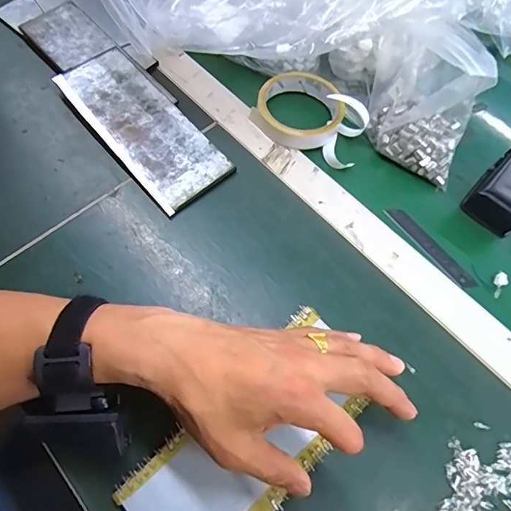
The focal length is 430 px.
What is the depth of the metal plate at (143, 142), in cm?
44.4
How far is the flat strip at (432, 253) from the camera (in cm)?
40.8
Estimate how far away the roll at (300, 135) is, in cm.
46.0
